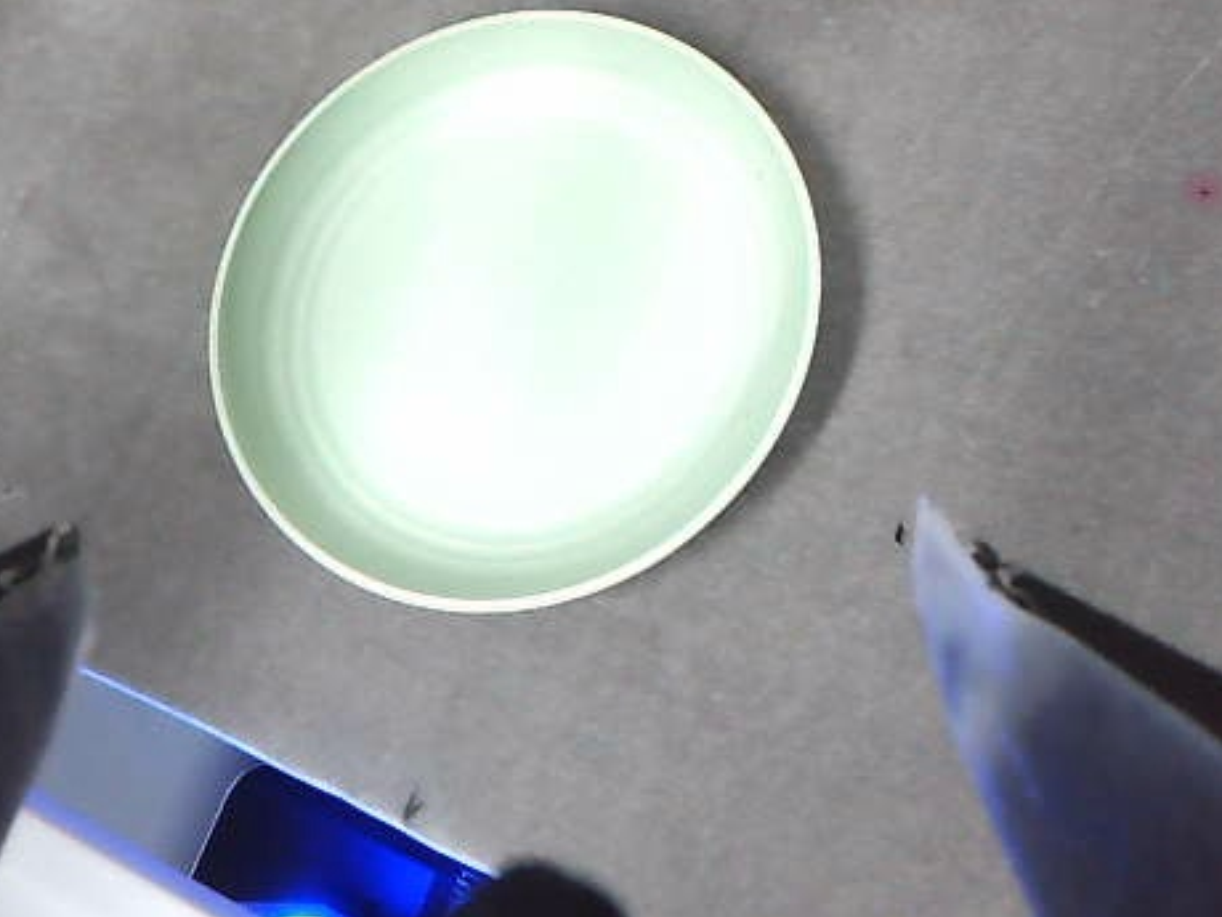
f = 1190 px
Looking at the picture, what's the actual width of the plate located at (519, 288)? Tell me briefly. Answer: Close to 7.7 inches.
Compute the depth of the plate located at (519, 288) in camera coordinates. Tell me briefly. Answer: Depth: 15.6 inches.
